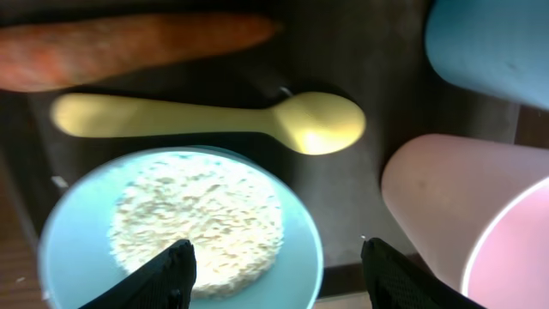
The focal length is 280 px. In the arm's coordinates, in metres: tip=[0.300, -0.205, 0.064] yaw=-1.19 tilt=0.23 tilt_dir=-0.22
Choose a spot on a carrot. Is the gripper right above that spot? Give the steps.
Carrot: at (63, 55)
Where the gripper would land: (261, 187)
Gap right in the picture ≈ -0.084 m
Gap up in the picture ≈ 0.067 m
Picture right, in the arm's axes = (cos(yaw), sin(yaw)) = (cos(-1.19), sin(-1.19)) = (0.372, -0.928)
Picture up, in the arm's axes = (-sin(yaw), cos(yaw)) = (0.928, 0.372)
Move = gap right × picture right + gap up × picture up = -0.084 × (0.372, -0.928) + 0.067 × (0.928, 0.372) = (0.031, 0.103) m
Goal = tip + move = (0.300, -0.205) + (0.031, 0.103) = (0.331, -0.102) m
Distance to move = √(0.031² + 0.103²) = 0.108 m
Lined up (within 0.02 m)? 0.108 ≥ 0.02, so no
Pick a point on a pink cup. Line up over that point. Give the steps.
Pink cup: at (466, 184)
Where the gripper would land: (261, 187)
Gap right in the picture ≈ 0.073 m
Gap up in the picture ≈ 0.020 m
Picture right, in the arm's axes = (cos(yaw), sin(yaw)) = (cos(-1.19), sin(-1.19)) = (0.372, -0.928)
Picture up, in the arm's axes = (-sin(yaw), cos(yaw)) = (0.928, 0.372)
Move = gap right × picture right + gap up × picture up = 0.073 × (0.372, -0.928) + 0.020 × (0.928, 0.372) = (0.046, -0.060) m
Goal = tip + move = (0.300, -0.205) + (0.046, -0.060) = (0.346, -0.265) m
Distance to move = √(0.046² + (-0.060)²) = 0.076 m
Lined up to begin with (within 0.02 m)? 0.076 ≥ 0.02, so no
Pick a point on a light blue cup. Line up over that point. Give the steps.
Light blue cup: at (81, 271)
Where the gripper would land: (261, 187)
Gap right in the picture ≈ -0.086 m
Gap up in the picture ≈ -0.028 m
Picture right, in the arm's axes = (cos(yaw), sin(yaw)) = (cos(-1.19), sin(-1.19)) = (0.372, -0.928)
Picture up, in the arm's axes = (-sin(yaw), cos(yaw)) = (0.928, 0.372)
Move = gap right × picture right + gap up × picture up = -0.086 × (0.372, -0.928) + (-0.028) × (0.928, 0.372) = (-0.058, 0.069) m
Goal = tip + move = (0.300, -0.205) + (-0.058, 0.069) = (0.242, -0.136) m
Distance to move = √((-0.058)² + 0.069²) = 0.090 m
Lined up to begin with (within 0.02 m)? 0.090 ≥ 0.02, so no
